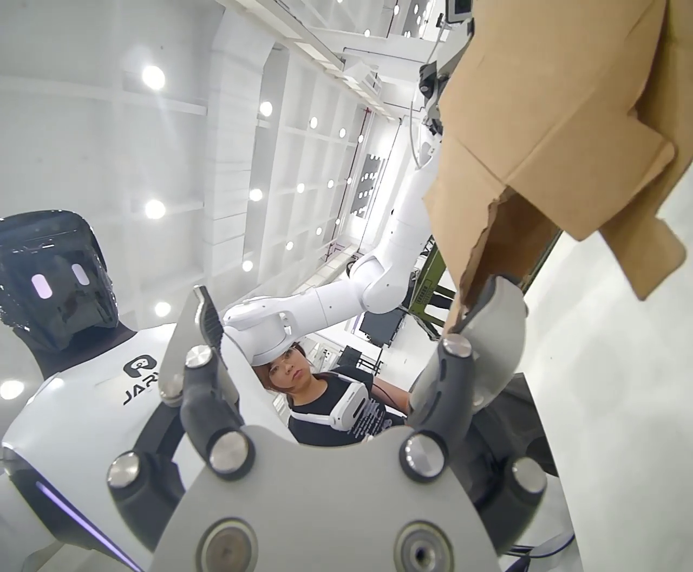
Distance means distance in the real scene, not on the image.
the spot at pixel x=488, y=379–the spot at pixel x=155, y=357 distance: 36.7 cm
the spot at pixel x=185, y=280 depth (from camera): 462.8 cm
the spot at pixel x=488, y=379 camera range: 8.4 cm
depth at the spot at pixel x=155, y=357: 31.9 cm
